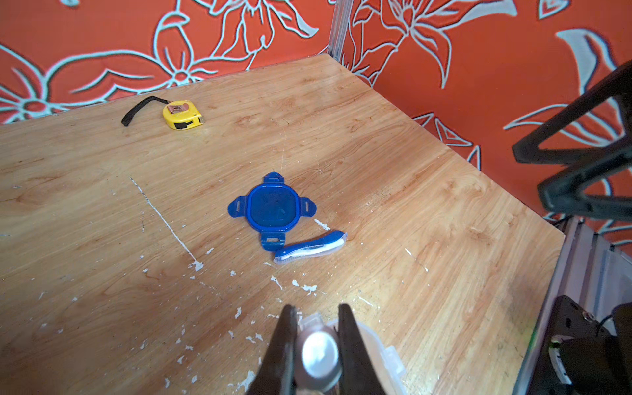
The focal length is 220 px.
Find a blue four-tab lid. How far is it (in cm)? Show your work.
Location: (273, 207)
Opposite edges: (252, 189), (291, 228)
Size in pixels = √((291 − 252)² + (228 − 189)²) = 55 px
True size ≈ 8.7 cm
Depth = focal length × true size / size in pixels = 220 × 8.7 / 55 = 34.8 cm
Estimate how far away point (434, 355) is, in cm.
27.0
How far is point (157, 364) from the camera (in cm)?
22.2
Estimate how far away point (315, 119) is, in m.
0.494
